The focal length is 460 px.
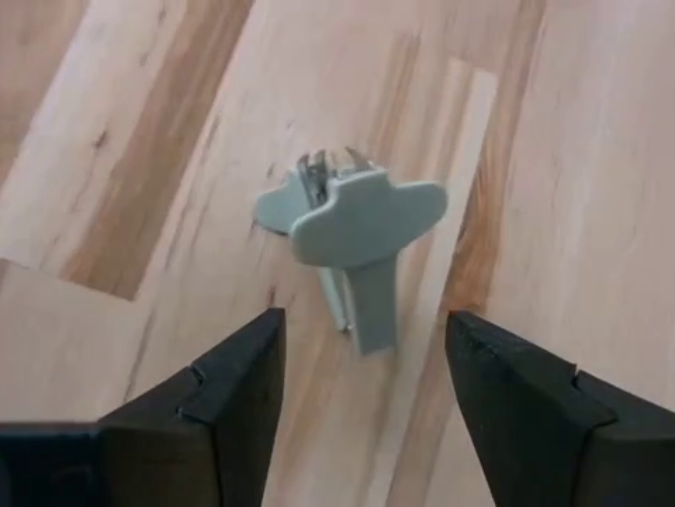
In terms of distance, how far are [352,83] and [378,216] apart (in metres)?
0.07

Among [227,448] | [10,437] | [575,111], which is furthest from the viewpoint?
[575,111]

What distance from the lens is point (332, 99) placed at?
0.16 metres

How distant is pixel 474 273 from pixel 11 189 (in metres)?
0.15

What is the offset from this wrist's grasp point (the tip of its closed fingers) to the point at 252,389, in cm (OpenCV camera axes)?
(-2.1, 0.2, -3.4)

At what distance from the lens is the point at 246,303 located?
0.455 ft

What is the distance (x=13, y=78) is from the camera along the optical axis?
0.13 metres

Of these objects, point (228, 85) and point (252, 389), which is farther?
point (228, 85)

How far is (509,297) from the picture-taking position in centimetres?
16.1

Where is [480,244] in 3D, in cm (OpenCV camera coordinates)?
(5.0, -0.3, 16.2)

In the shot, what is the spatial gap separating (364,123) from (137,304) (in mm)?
94

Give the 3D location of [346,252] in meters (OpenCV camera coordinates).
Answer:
(0.002, 0.000, 0.106)

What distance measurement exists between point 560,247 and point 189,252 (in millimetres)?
131

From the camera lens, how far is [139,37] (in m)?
0.14

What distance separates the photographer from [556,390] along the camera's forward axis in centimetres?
6.7

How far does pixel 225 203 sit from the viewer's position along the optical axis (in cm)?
14.2

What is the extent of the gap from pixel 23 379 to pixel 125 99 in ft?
0.28

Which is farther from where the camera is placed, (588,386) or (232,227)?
(232,227)

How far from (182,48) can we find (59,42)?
36mm

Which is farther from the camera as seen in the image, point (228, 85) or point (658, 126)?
point (658, 126)

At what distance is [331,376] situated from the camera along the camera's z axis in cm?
14.2

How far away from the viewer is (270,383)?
8.8 centimetres

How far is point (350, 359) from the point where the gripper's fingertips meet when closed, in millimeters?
37

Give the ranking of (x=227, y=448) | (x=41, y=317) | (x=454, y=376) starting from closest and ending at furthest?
(x=227, y=448)
(x=454, y=376)
(x=41, y=317)

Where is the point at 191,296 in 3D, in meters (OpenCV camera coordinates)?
(-0.044, 0.013, 0.135)

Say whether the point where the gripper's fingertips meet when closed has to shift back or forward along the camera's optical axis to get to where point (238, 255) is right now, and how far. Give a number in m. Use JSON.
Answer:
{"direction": "forward", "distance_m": 0.031}

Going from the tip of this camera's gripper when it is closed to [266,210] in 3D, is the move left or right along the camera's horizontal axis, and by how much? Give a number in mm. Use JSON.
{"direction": "left", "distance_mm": 29}
